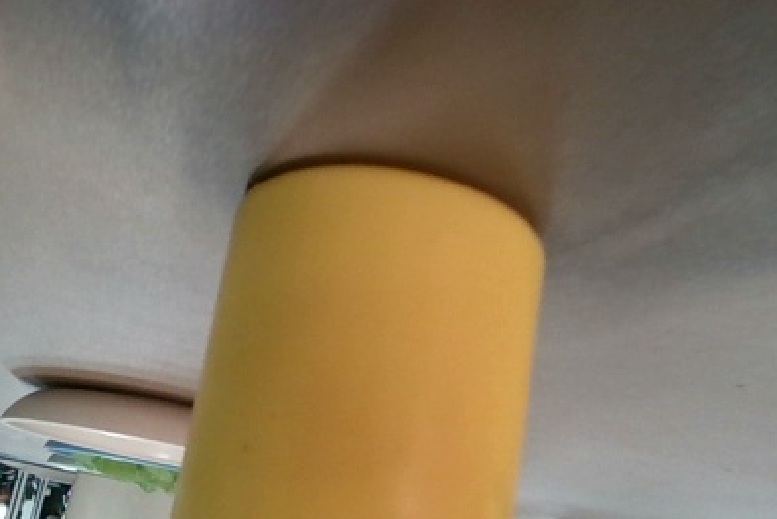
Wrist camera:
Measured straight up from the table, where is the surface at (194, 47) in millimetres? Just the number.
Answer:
0
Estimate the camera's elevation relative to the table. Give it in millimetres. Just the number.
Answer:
63
